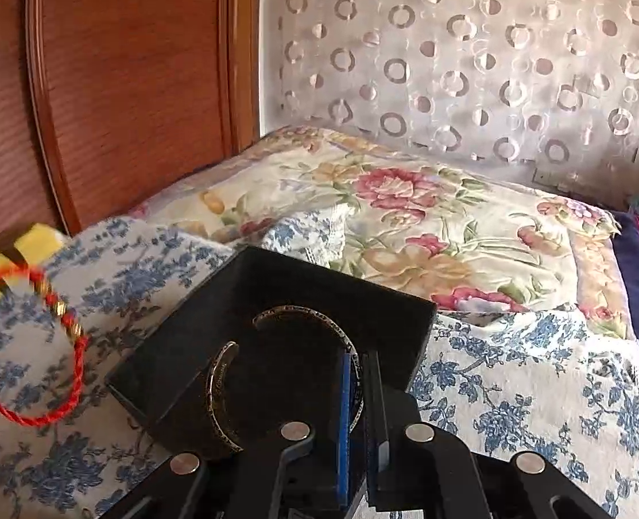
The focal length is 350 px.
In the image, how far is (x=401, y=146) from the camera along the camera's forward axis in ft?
6.454

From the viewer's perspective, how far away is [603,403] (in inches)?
6.72

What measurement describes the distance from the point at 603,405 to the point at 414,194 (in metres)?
0.922

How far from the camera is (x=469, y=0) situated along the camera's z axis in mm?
1328

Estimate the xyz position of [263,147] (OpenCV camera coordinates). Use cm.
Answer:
(-21.0, -40.7, 124.0)

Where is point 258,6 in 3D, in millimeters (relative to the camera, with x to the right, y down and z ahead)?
(-426, -1590, 1786)

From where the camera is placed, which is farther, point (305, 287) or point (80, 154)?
point (80, 154)

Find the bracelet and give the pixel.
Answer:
(28, 347)

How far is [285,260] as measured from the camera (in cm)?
21.6

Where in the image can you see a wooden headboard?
[72, 60]

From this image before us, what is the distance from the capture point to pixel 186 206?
0.829 meters

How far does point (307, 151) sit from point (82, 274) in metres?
1.033

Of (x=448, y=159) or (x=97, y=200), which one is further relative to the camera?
(x=448, y=159)

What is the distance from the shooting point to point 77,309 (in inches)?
10.31

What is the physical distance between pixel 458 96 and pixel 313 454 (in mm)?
1978

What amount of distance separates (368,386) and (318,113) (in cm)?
219.8

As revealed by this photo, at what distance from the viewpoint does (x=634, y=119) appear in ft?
3.858

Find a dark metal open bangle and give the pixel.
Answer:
(301,316)

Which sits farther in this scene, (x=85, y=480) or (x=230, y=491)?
(x=85, y=480)

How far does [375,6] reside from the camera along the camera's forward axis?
5.108 feet
